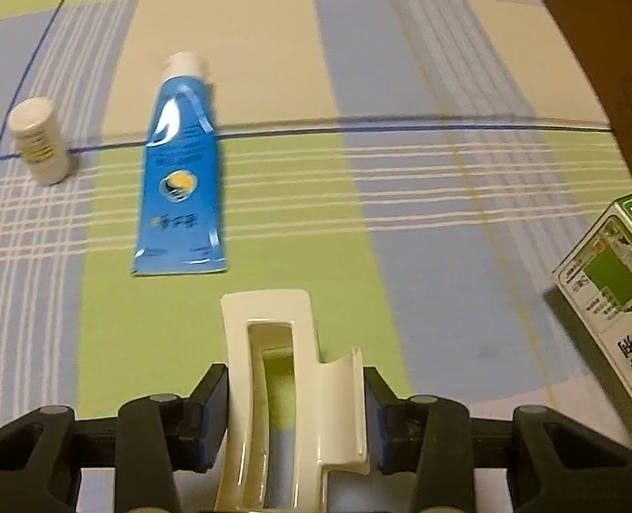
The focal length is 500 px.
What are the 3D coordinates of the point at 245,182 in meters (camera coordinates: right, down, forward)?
(-0.038, -0.041, 0.271)

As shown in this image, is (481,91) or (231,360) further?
(481,91)

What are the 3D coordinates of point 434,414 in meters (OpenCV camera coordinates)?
(0.024, 0.032, 0.096)

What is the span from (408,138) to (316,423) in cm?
20.9

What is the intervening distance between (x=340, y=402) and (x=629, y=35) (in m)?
0.35

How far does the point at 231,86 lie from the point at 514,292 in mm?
213

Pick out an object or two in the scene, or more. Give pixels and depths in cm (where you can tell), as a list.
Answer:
- blue tube [181, 179]: 25.7 cm
- small white bottle [40, 150]: 23.7 cm
- checked worktop [443, 85]: 33.4 cm
- white clip [282, 387]

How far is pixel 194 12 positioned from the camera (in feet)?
1.16

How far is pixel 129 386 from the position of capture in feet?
0.67

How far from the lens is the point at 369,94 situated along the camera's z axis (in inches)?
12.56

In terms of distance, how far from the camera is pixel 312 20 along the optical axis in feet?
1.18

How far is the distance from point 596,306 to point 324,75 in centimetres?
22.4

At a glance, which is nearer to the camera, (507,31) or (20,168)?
(20,168)

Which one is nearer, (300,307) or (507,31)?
(300,307)

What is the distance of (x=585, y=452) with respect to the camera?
7.8 centimetres

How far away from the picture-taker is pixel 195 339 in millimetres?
221

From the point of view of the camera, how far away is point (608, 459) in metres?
0.07

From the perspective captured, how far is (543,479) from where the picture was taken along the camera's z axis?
2.64 inches
